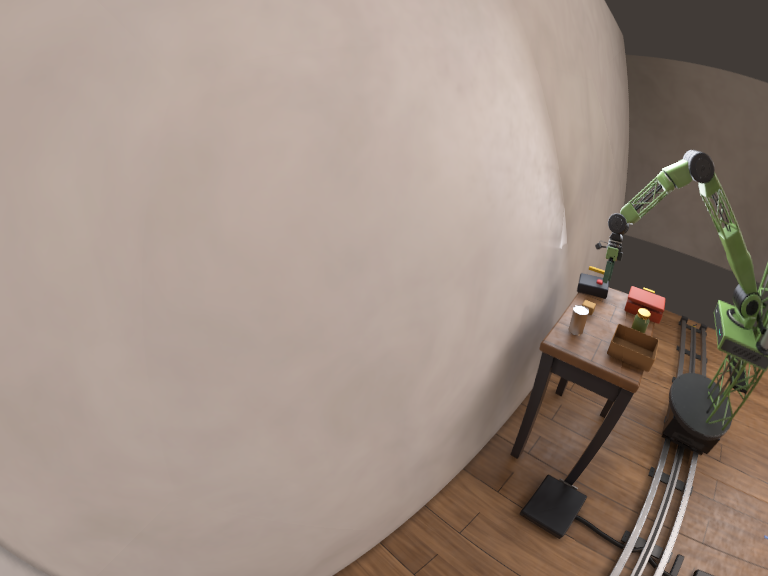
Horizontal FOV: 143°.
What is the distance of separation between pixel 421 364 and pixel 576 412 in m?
1.394

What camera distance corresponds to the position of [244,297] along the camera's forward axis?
1.313 ft

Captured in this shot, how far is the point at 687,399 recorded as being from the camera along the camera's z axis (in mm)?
1030

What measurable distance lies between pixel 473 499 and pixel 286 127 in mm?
1569

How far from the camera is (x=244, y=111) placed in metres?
0.316

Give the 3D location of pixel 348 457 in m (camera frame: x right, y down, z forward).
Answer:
(-0.087, 0.415, 0.675)

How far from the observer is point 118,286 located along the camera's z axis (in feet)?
0.906

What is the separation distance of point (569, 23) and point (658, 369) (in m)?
2.228

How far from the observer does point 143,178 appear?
26.4 cm

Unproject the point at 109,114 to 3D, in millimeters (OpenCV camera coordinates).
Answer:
(-306, -194, 207)

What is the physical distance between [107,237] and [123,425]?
274mm

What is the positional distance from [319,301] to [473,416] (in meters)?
0.939

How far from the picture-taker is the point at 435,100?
51.1 cm

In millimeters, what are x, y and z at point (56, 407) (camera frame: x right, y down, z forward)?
(-452, 165, 227)

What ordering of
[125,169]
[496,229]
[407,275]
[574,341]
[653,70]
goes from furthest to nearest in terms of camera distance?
[653,70]
[574,341]
[496,229]
[407,275]
[125,169]

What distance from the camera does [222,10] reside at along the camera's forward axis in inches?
9.29

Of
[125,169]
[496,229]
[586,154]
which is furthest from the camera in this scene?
[586,154]

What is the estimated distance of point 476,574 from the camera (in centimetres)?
84.8

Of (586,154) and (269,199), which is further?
(586,154)

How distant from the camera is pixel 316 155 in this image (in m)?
0.404

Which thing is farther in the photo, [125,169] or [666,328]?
[666,328]

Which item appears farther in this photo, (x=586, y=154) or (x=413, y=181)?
(x=586, y=154)

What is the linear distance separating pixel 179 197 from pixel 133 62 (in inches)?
7.30
